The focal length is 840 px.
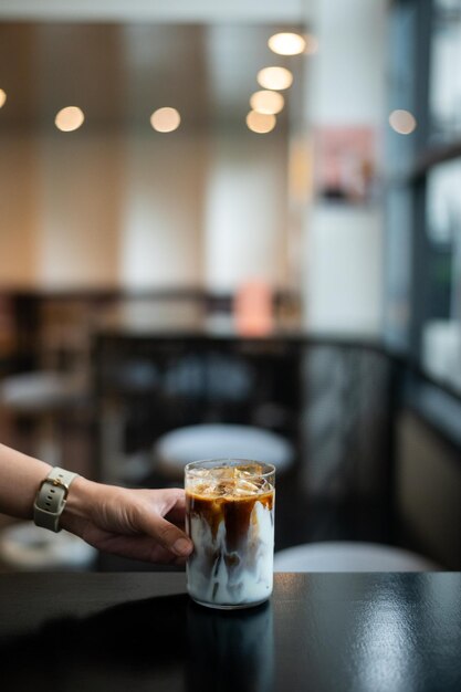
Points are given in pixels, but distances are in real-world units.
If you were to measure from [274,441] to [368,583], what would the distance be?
179cm

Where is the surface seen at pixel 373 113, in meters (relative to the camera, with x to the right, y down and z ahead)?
(0.69, -1.12, 4.04)

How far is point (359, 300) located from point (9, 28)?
8.13 ft

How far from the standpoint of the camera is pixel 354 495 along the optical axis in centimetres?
381

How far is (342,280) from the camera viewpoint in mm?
4129

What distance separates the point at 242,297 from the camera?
20.5 feet

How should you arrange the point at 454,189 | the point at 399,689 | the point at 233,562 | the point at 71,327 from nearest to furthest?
the point at 399,689 → the point at 233,562 → the point at 454,189 → the point at 71,327

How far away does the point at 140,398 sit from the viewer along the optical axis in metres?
3.90

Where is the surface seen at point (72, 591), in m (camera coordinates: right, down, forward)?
(-0.18, 0.27, 0.93)

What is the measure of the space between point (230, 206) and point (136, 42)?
4.35 metres

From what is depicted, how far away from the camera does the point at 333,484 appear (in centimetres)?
390

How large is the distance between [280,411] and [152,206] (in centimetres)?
600

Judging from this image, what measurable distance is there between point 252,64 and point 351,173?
267cm

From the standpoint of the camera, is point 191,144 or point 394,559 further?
point 191,144

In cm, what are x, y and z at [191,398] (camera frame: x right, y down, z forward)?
(-18, 24, 382)

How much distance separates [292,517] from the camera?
390 cm

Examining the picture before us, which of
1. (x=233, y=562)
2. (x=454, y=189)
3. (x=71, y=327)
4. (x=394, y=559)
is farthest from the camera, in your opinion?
(x=71, y=327)

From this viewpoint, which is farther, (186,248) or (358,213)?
(186,248)

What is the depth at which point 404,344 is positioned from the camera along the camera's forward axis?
12.1 feet

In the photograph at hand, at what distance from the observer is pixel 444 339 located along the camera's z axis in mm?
3240

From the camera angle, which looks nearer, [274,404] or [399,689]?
[399,689]

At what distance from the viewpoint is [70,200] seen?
9.55 meters

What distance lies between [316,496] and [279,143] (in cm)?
629
